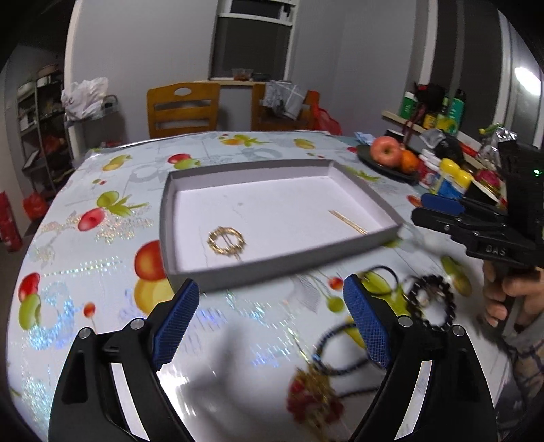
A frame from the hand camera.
[request] If the robot turns its camera a little to the right, does the orange at pixel column 408, row 163 move toward the middle of the view?
[reply] Yes.
[request] Is it false or true that the orange at pixel column 408, row 163 lies on the side of the round gold hair clip opposite the left?
[reply] True.
[request] Does the round gold hair clip fail to be nearer the camera than the orange at pixel column 408, row 163?
[reply] No.
[request] Which statement about distance from the camera is true: the round gold hair clip is nearer or the orange at pixel column 408, row 163 is nearer?
[reply] The round gold hair clip is nearer.
